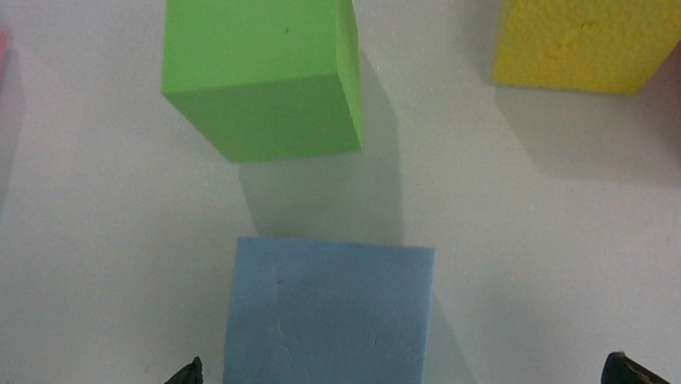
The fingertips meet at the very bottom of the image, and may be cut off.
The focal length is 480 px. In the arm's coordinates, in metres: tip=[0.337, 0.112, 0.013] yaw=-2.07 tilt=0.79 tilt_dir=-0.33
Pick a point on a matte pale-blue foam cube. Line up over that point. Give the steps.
Matte pale-blue foam cube: at (324, 347)
Where the gripper would land: (390, 373)
Error right in the image ≈ -0.017 m
Error up in the image ≈ 0.007 m
Image right, in the arm's axes = (cos(yaw), sin(yaw)) = (cos(-2.07), sin(-2.07)) = (-0.479, -0.878)
Image up, in the arm's axes = (-sin(yaw), cos(yaw)) = (0.878, -0.479)
Move = error right * image right + error up * image up = -0.017 * (-0.479, -0.878) + 0.007 * (0.878, -0.479) = (0.014, 0.012) m
Goal = tip + move = (0.337, 0.112) + (0.014, 0.012) = (0.351, 0.124) m
Distance to move = sqrt(0.014^2 + 0.012^2) = 0.018 m
Already lined up (within 0.02 m)? 0.018 < 0.02, so yes
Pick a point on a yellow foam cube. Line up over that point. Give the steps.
Yellow foam cube: at (596, 21)
Where the gripper would land: (390, 373)
Error right in the image ≈ 0.071 m
Error up in the image ≈ 0.118 m
Image right, in the arm's axes = (cos(yaw), sin(yaw)) = (cos(-2.07), sin(-2.07)) = (-0.479, -0.878)
Image up, in the arm's axes = (-sin(yaw), cos(yaw)) = (0.878, -0.479)
Move = error right * image right + error up * image up = 0.071 * (-0.479, -0.878) + 0.118 * (0.878, -0.479) = (0.070, -0.119) m
Goal = tip + move = (0.337, 0.112) + (0.070, -0.119) = (0.407, -0.007) m
Distance to move = sqrt(0.070^2 + (-0.119)^2) = 0.138 m
Already lined up (within 0.02 m)? 0.138 >= 0.02, so no
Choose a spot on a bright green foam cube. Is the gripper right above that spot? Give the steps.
Bright green foam cube: at (264, 57)
Where the gripper would land: (390, 373)
Error right in the image ≈ -0.040 m
Error up in the image ≈ 0.100 m
Image right, in the arm's axes = (cos(yaw), sin(yaw)) = (cos(-2.07), sin(-2.07)) = (-0.479, -0.878)
Image up, in the arm's axes = (-sin(yaw), cos(yaw)) = (0.878, -0.479)
Move = error right * image right + error up * image up = -0.040 * (-0.479, -0.878) + 0.100 * (0.878, -0.479) = (0.107, -0.013) m
Goal = tip + move = (0.337, 0.112) + (0.107, -0.013) = (0.444, 0.099) m
Distance to move = sqrt(0.107^2 + (-0.013)^2) = 0.108 m
Lined up (within 0.02 m)? 0.108 >= 0.02, so no
